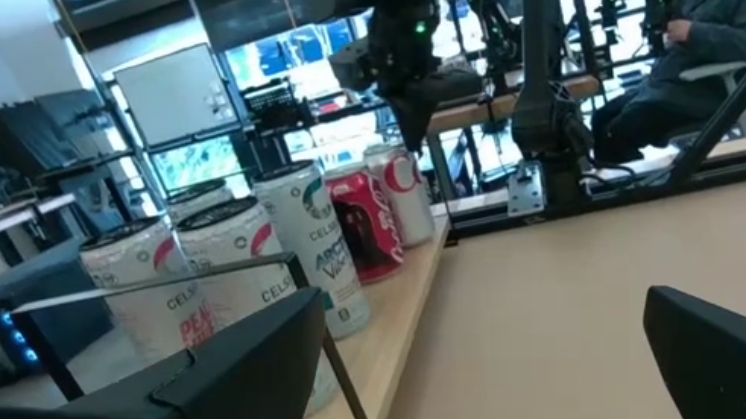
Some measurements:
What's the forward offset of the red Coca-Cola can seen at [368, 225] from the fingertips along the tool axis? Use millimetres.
roughly 380 mm

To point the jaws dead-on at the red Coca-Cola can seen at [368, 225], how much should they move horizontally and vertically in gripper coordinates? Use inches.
left by 3.3 in, then down by 4.7 in

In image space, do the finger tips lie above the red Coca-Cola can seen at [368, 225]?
no

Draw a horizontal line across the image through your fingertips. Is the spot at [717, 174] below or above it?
above

